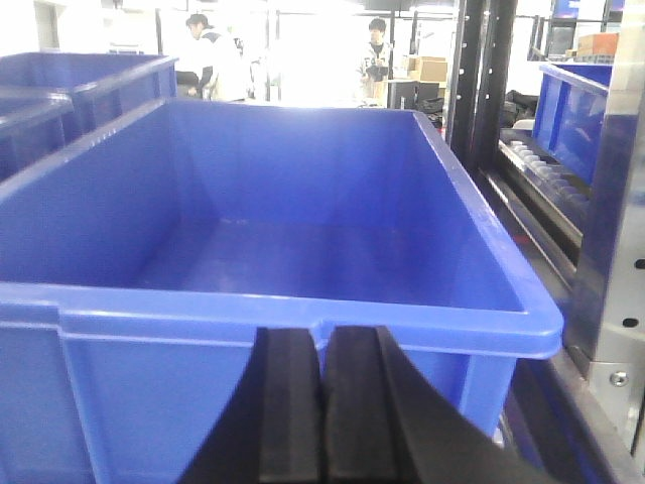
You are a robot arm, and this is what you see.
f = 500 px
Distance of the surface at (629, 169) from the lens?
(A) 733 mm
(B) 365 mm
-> (B) 365 mm
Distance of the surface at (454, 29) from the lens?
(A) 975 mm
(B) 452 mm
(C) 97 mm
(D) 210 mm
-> (A) 975 mm
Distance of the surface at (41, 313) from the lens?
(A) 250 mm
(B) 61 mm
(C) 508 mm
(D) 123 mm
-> (A) 250 mm
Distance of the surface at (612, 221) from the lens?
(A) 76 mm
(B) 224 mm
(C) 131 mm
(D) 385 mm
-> (D) 385 mm
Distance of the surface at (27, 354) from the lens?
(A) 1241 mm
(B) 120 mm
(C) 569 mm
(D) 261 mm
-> (D) 261 mm
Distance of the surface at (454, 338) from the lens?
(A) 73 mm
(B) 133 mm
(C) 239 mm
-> (C) 239 mm
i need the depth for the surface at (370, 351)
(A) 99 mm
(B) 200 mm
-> (A) 99 mm
